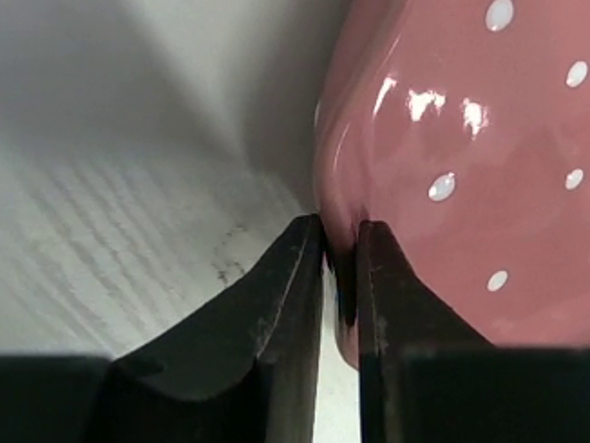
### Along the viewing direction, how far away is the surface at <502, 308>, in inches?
7.7 inches

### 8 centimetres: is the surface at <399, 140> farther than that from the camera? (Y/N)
Y

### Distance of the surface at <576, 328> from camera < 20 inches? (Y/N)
Y

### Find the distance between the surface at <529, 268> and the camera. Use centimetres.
19.0 centimetres

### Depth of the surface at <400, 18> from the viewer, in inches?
4.9 inches

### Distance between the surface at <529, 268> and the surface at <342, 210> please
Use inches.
3.0 inches

